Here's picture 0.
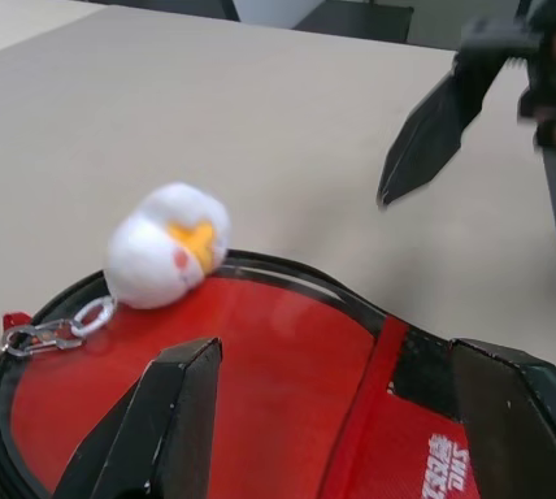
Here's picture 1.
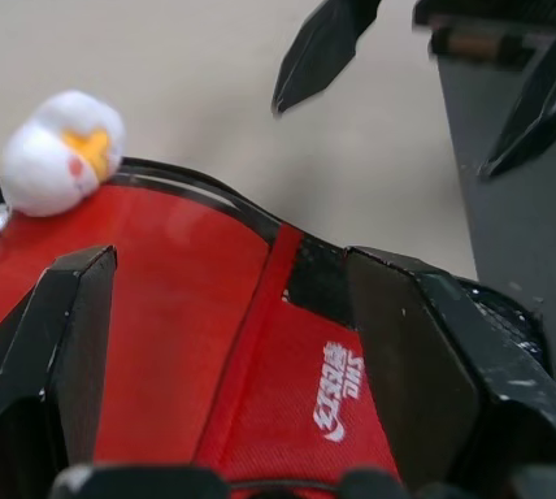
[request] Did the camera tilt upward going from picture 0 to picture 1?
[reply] No
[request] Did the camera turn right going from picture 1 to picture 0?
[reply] No
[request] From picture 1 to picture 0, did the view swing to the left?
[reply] Yes
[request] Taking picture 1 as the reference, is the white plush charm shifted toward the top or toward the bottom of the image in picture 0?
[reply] Toward the bottom
